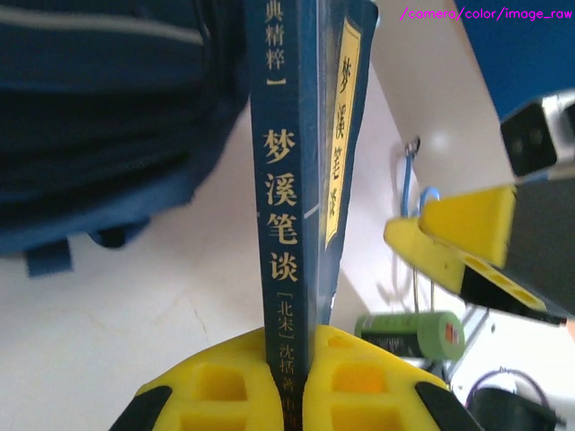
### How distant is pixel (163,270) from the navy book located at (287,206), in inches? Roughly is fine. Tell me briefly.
Estimated: 10 inches.

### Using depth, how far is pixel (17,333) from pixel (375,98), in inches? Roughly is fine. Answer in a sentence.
That's roughly 22 inches.

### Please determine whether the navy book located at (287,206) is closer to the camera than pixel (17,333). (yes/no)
yes

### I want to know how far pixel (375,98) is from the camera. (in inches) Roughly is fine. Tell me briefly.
23 inches from the camera.

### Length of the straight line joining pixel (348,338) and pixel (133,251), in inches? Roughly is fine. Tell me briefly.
Roughly 9 inches.

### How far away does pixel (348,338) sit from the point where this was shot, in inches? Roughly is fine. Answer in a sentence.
It's about 3 inches away.

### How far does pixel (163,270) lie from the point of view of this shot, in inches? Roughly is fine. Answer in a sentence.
I'd estimate 11 inches.

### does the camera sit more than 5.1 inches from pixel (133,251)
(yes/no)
yes

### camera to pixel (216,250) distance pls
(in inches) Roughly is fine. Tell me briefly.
Estimated at 13 inches.

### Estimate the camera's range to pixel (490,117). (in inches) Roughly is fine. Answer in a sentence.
That's 22 inches.

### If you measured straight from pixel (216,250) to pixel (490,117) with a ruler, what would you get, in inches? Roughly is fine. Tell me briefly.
About 20 inches, straight-line.

